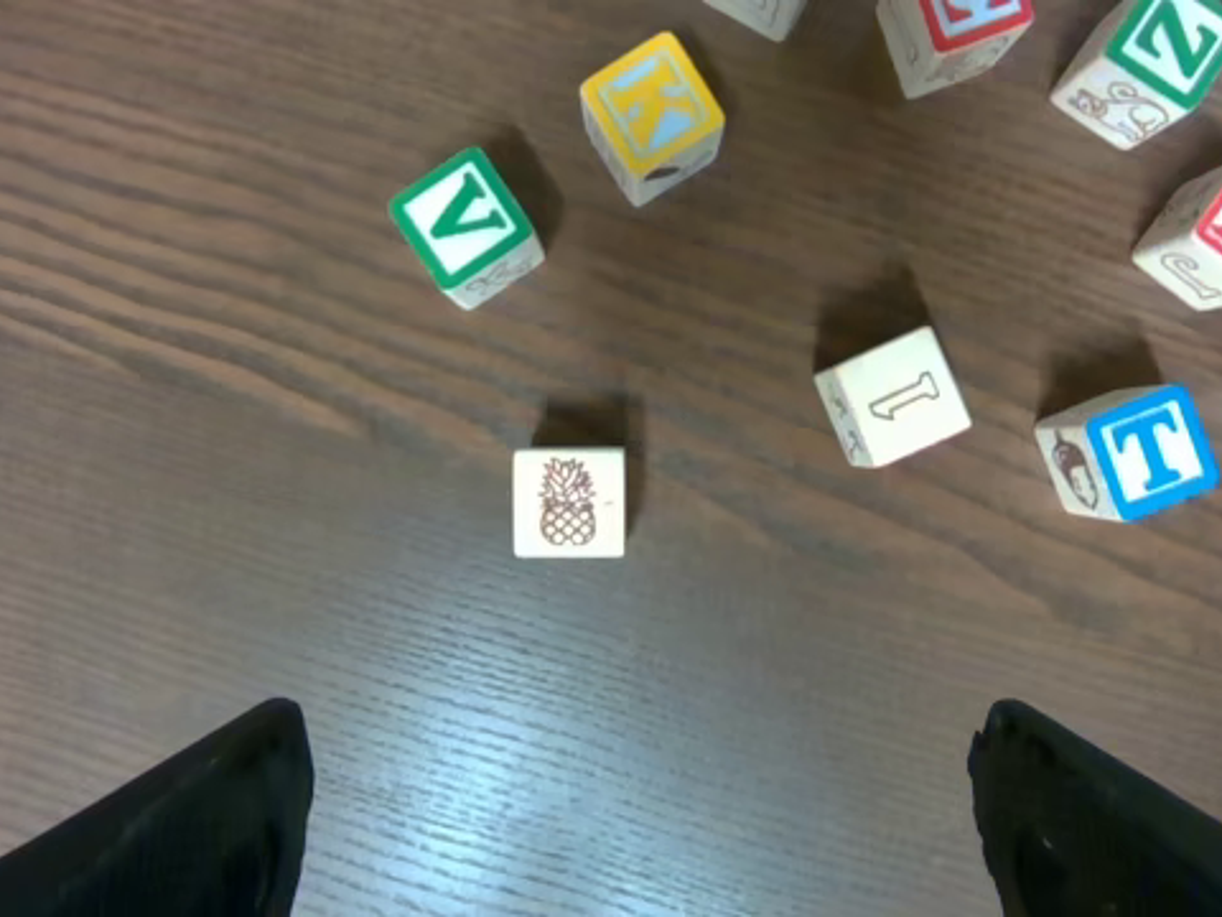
Q: What width must the gripper clear to close on the pineapple block near column 568, row 508, in meters?
A: 0.03 m
Q: Looking at this photo, what's the depth of the yellow-topped cube near column 655, row 118, in meters?
A: 0.22 m
Q: How much jaw opening does the green-lettered cube near column 462, row 220 require, in meters?
A: 0.03 m
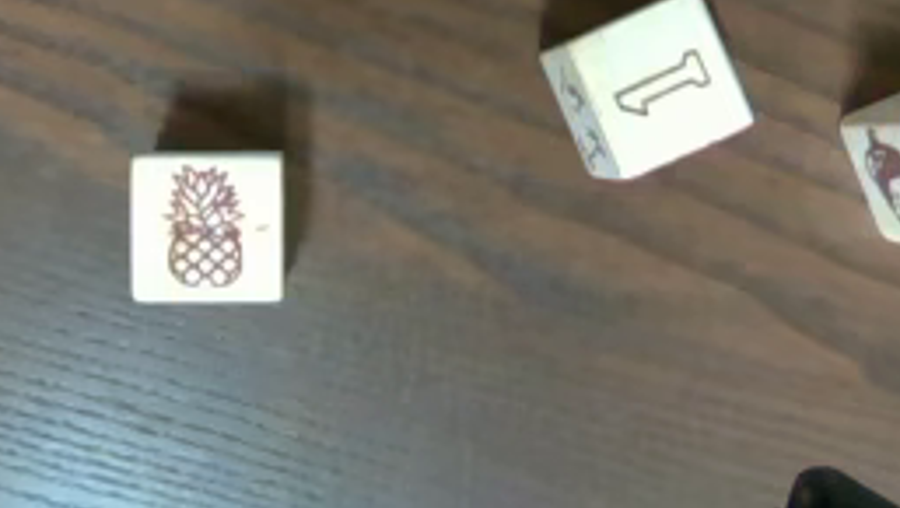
Q: Looking at this photo, what's the depth of the pineapple block near column 208, row 194, in meters?
A: 0.23 m
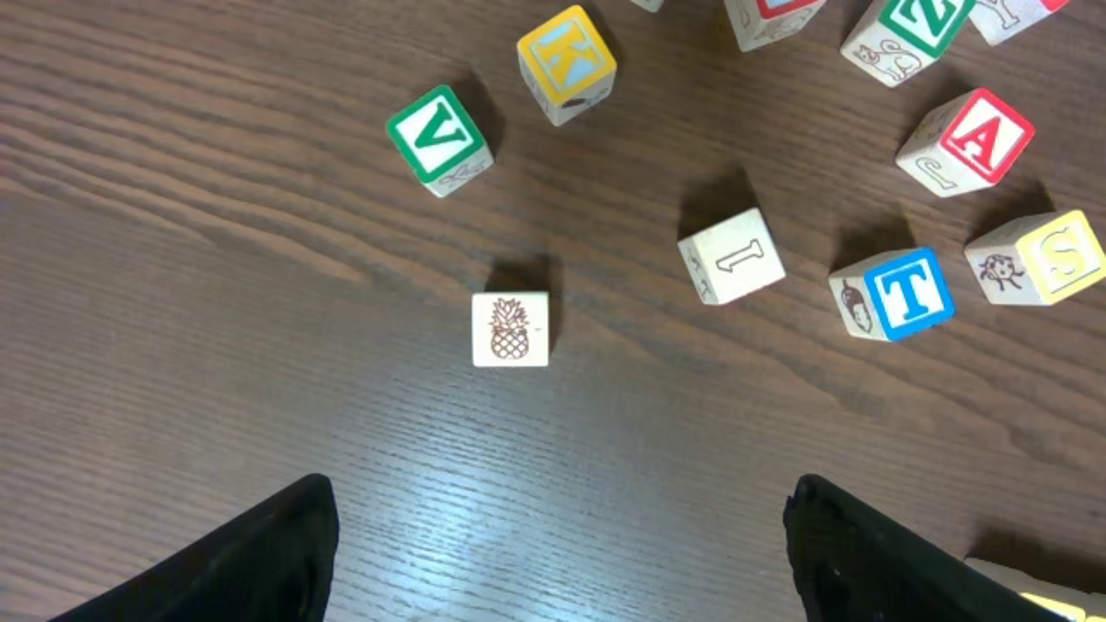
Q: Looking at this photo, what's the depth of the green-lettered cube near column 436, row 135, in meters?
A: 0.22 m
